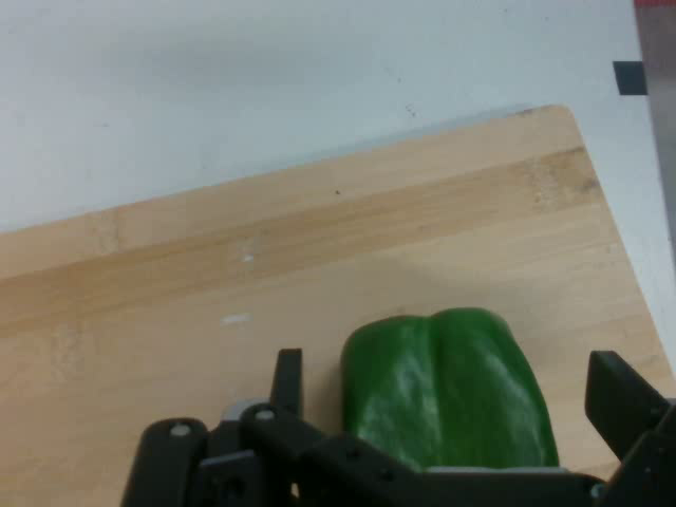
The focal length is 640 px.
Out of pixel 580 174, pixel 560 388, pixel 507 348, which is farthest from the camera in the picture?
pixel 580 174

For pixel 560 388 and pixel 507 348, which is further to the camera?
pixel 560 388

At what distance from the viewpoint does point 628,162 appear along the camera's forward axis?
0.27 metres

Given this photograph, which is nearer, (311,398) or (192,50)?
(311,398)

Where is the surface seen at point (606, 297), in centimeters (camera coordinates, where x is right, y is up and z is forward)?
(10.3, -1.7, 24.8)

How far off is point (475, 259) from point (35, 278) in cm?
17.5

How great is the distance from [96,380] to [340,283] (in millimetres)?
99

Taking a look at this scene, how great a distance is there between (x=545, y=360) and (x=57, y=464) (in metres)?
0.18

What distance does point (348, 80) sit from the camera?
0.28m

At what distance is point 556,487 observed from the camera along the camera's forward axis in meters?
0.10

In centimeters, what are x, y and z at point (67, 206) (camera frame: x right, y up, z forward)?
(-11.3, 1.9, 26.8)

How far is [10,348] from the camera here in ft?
0.81

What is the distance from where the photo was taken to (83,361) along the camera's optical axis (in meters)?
0.24

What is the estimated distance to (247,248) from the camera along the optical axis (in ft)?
0.85

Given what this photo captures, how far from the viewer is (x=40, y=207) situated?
0.27 metres

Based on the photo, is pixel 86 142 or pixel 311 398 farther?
pixel 86 142

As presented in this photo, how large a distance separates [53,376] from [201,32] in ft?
0.54

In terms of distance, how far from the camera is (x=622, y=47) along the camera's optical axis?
28.8 cm

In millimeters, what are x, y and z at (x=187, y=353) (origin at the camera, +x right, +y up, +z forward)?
(-58, -39, 245)

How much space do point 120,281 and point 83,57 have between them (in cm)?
11.1

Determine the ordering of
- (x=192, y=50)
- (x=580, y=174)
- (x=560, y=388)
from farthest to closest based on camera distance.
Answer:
1. (x=192, y=50)
2. (x=580, y=174)
3. (x=560, y=388)

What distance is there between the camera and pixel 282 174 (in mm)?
268

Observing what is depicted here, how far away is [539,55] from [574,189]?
0.07 meters
